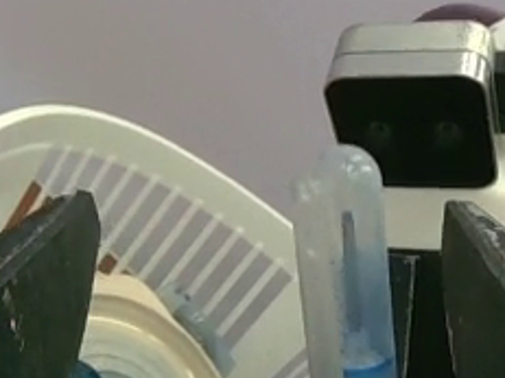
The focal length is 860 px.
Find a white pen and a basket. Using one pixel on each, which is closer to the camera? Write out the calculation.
White pen: at (339, 237), depth: about 13.0 cm
Basket: at (184, 230), depth: about 75.9 cm
Comparison: 13.0 < 75.9
Answer: white pen
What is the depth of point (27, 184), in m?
0.660
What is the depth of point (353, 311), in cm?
13.2
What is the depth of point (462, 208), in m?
0.137
